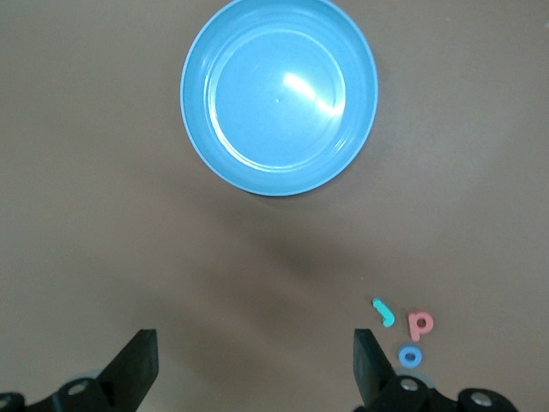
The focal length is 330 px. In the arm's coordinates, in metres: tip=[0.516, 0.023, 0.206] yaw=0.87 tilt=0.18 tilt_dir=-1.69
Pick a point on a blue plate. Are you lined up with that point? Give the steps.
Blue plate: at (279, 79)
Where the gripper would land: (297, 229)
Offset right in the picture ≈ -0.018 m
Offset up in the picture ≈ 0.161 m
Picture right, in the arm's axes = (cos(yaw), sin(yaw)) = (cos(0.87), sin(0.87)) = (0.645, 0.764)
Picture up, in the arm's axes = (-sin(yaw), cos(yaw)) = (-0.764, 0.645)
Move = offset right · picture right + offset up · picture up = -0.018 · (0.645, 0.764) + 0.161 · (-0.764, 0.645) = (-0.135, 0.090) m
Goal = tip + move = (0.516, 0.023) + (-0.135, 0.090) = (0.381, 0.113) m
Length of the move = √((-0.135)² + 0.090²) = 0.162 m
Lined up (within 0.02 m)? 0.162 ≥ 0.02, so no
